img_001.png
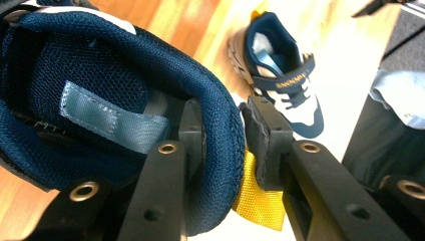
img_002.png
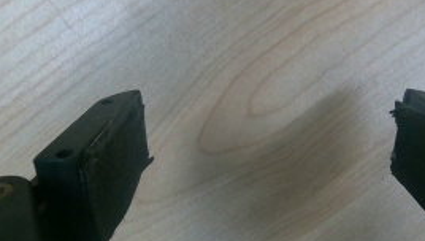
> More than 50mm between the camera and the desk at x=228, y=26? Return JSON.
{"answer": true}
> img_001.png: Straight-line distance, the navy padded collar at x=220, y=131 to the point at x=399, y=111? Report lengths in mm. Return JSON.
{"answer_mm": 488}
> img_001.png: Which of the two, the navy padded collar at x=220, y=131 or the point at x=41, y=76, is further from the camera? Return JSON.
{"answer": "point at x=41, y=76"}
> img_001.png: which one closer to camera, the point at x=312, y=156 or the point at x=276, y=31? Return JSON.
{"answer": "point at x=312, y=156"}
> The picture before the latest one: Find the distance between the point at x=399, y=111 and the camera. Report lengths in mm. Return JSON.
{"answer_mm": 418}
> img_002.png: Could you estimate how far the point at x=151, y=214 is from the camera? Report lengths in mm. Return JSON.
{"answer_mm": 128}
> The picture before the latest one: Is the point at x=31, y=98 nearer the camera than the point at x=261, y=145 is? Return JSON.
{"answer": false}
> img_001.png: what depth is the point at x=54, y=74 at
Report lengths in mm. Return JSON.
{"answer_mm": 126}
